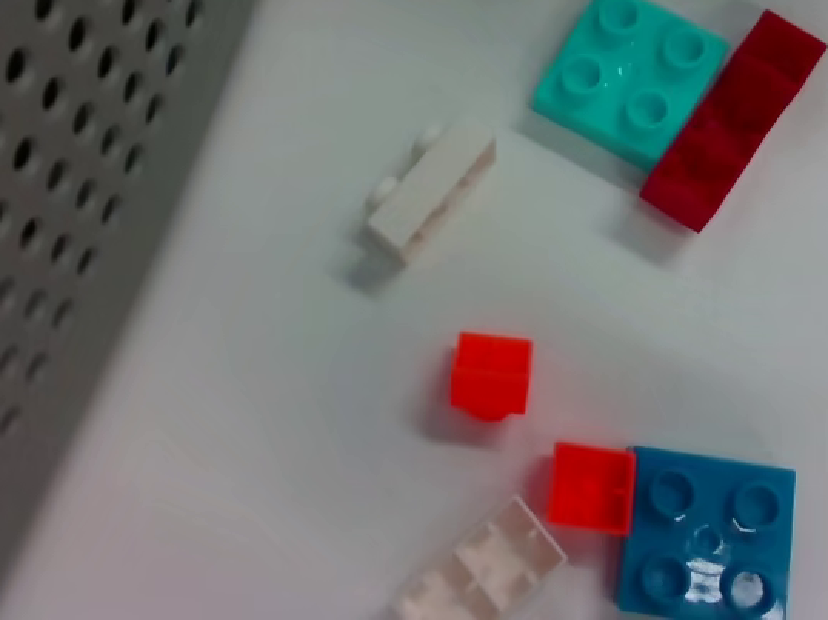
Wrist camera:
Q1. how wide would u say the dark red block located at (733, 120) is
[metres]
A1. About 0.015 m

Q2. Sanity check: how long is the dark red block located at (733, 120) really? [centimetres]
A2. About 4.9 cm

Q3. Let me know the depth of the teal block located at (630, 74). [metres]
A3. About 0.201 m

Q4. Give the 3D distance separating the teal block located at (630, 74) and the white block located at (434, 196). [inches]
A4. About 2.0 in

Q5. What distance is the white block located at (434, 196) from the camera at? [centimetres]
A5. About 19.4 cm

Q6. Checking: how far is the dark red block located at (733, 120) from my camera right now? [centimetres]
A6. About 19.9 cm

